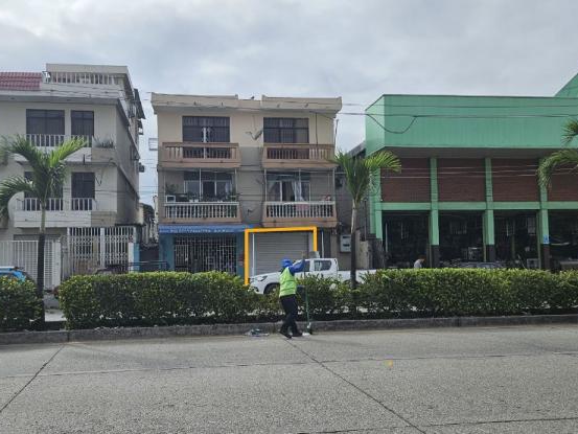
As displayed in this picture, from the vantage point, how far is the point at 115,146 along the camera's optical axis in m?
27.2

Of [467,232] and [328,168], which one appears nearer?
[328,168]

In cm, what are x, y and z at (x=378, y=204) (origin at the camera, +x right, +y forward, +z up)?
(413, 2842, 58)

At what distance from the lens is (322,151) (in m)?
28.3

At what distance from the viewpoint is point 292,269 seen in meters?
12.6

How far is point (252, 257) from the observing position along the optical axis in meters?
27.7

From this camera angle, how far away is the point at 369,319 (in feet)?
44.1

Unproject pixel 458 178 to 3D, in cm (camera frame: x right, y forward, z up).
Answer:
(799, 2916, 183)

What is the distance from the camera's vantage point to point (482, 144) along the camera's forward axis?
27.6 m

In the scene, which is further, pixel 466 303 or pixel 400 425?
pixel 466 303

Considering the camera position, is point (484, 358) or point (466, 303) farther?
point (466, 303)

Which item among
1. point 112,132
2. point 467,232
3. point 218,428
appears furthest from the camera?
point 467,232

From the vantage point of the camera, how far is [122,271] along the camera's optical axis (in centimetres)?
2224

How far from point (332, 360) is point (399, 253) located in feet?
81.3

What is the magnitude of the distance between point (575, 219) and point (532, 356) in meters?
28.1

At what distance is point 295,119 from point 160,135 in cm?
625

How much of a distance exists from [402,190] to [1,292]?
20.3 metres

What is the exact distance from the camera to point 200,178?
2826cm

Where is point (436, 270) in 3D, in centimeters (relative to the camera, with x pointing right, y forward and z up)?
(334, 1399, -120)

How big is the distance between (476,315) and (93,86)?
64.6 feet

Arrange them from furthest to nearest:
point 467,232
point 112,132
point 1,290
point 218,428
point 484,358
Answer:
1. point 467,232
2. point 112,132
3. point 1,290
4. point 484,358
5. point 218,428

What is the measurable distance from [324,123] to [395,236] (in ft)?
27.4

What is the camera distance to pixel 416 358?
9279 mm
